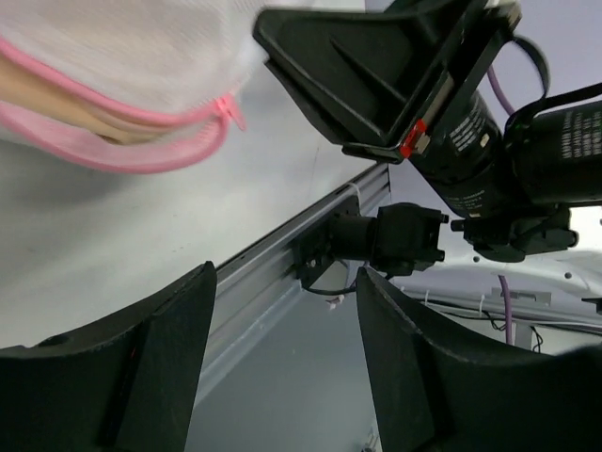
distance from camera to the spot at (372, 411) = 0.773 m
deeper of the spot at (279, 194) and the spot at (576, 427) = the spot at (279, 194)
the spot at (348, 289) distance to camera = 0.560 m
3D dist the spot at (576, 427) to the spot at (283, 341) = 0.431 m
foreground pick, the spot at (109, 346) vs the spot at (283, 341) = the spot at (109, 346)
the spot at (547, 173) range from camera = 0.208 m
